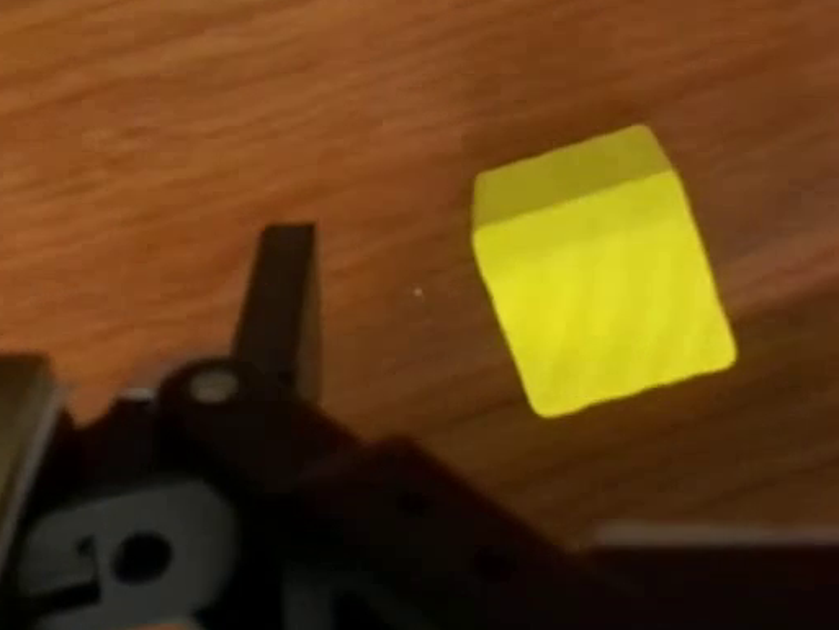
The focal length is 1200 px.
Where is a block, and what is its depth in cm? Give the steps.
Location: (586, 231)
Opposite edges: (492, 304), (700, 240)
Size in the image = sqrt((700 - 492)^2 + (304 - 240)^2) = 218 px
Real size ≈ 2.9 cm
Depth = focal length * real size / size in the image = 1200 * 2.9 / 218 = 16.0 cm
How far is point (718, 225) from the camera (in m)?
0.195
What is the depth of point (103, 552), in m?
0.112
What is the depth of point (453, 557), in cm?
8.5
